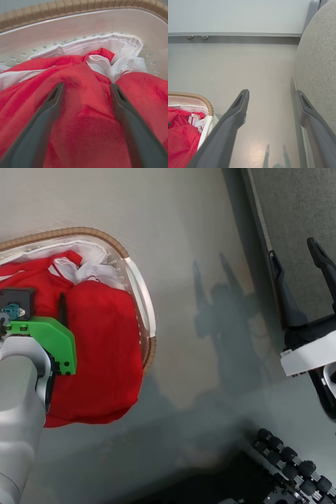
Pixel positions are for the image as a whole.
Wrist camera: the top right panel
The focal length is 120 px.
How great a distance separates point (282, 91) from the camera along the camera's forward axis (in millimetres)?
466

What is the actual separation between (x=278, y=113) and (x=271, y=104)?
0.045 m

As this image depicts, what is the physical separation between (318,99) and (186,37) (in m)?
0.819

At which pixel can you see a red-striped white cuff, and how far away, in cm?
(192, 119), 35.3 cm

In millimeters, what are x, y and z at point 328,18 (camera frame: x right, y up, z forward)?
(148, 129, 202)

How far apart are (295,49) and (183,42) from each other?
25.67 inches

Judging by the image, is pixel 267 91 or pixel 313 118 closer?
pixel 313 118

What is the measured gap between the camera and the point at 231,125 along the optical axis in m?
0.075

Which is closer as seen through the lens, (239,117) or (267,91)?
(239,117)

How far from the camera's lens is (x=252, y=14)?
0.515m

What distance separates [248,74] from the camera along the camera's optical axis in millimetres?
535

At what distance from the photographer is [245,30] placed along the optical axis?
58.2cm

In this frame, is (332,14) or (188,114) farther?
(188,114)

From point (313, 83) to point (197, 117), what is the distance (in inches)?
12.92

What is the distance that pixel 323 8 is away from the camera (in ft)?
0.760

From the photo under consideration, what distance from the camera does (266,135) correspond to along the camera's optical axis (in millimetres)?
379

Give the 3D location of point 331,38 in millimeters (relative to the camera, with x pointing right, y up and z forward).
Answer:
(137, 79, 180)

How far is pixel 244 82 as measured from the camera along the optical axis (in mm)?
511
